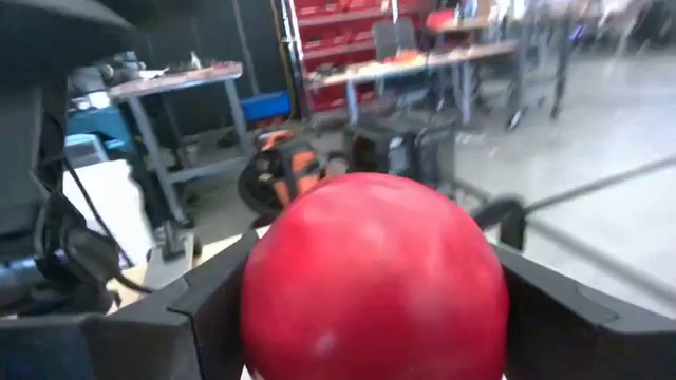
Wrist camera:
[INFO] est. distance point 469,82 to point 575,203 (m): 1.78
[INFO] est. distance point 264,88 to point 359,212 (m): 4.11
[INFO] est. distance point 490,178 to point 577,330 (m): 2.50
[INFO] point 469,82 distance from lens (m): 3.30
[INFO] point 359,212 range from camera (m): 0.07
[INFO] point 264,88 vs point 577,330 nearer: point 577,330
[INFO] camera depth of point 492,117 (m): 3.59
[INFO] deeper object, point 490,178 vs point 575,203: point 490,178
